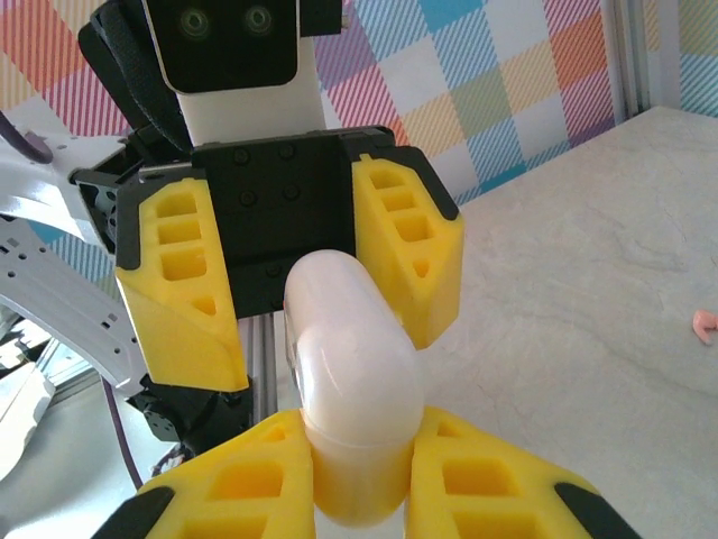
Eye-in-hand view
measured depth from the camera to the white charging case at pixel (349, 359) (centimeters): 7
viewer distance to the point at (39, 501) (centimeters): 61
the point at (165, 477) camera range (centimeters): 7
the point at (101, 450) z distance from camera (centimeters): 63
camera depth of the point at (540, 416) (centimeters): 39
